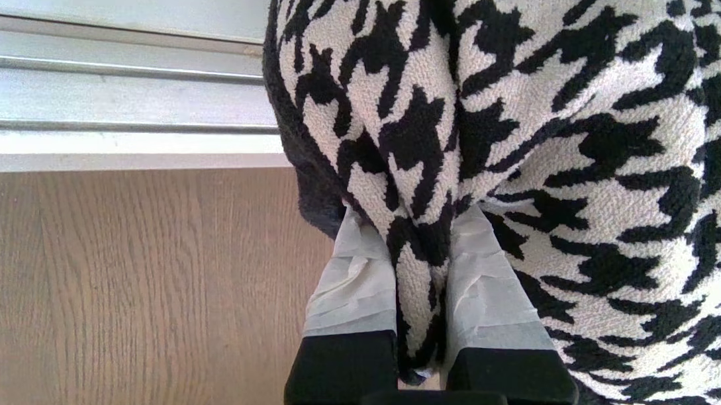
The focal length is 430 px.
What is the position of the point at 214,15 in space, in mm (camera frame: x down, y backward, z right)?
(-181, -421, -140)

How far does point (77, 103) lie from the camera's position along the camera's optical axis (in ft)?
1.248

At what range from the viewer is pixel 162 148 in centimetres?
42.0

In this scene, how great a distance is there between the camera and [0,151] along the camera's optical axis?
1.192ft

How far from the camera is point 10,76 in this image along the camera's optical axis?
35.4 cm

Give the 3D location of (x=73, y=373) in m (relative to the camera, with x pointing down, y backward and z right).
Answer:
(0.189, -0.478, -0.316)

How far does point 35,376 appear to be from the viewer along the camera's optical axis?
0.460 metres

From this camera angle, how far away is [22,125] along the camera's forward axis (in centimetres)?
36.5

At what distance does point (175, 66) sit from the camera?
1.355 feet

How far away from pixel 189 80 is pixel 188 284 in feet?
0.789

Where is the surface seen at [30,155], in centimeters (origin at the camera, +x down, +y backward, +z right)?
(-4.0, -37.4, -28.2)

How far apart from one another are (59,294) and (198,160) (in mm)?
204

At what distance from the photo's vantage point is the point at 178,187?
0.478 m

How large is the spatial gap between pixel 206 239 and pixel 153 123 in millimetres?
160

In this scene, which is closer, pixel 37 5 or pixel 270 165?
pixel 37 5

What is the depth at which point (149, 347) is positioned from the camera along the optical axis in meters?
0.512

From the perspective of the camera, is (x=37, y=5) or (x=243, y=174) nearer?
(x=37, y=5)

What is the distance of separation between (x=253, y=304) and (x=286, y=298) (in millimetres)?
45

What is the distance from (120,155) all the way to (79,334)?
0.217 meters

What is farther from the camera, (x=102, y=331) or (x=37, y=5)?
(x=102, y=331)
